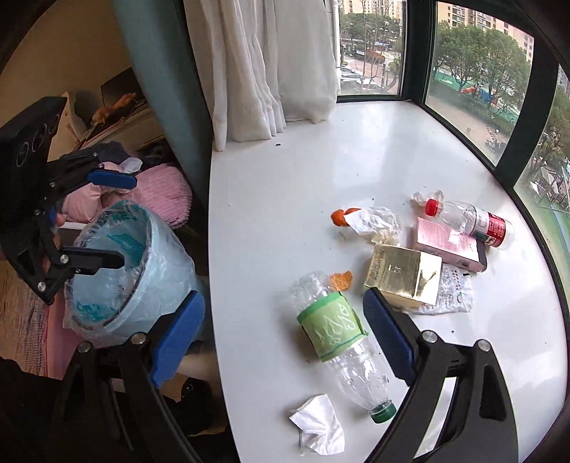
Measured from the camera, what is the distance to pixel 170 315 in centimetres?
8.4

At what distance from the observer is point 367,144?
1.624ft

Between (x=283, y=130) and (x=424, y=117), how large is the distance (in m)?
0.522

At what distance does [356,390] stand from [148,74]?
74.2 cm

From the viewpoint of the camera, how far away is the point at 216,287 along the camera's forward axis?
333 mm

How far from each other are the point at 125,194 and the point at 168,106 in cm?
27.3

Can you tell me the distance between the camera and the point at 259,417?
0.216 metres

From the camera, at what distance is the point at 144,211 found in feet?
0.991

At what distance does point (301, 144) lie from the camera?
0.519 metres

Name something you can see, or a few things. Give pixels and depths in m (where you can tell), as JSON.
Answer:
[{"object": "white curtain", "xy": [264, 71], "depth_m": 0.386}, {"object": "bag-lined bin", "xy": [150, 242], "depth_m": 0.268}, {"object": "red-labelled bottle", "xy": [474, 221]}, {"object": "green label", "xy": [331, 328], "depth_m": 0.225}, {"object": "gold box", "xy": [403, 274], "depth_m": 0.266}, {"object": "white tissue", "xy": [319, 424]}]

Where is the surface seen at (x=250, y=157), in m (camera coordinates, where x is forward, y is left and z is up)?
(0.512, 0.080, 0.195)

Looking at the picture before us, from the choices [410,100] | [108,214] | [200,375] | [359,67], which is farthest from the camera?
[410,100]

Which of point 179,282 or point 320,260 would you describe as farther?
point 320,260

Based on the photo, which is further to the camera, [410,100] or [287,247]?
[410,100]

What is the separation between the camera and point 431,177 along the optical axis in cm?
41.1

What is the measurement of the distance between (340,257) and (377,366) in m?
0.180

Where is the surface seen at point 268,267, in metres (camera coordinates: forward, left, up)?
(0.344, 0.022, -0.051)

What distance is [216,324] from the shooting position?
11.79 inches
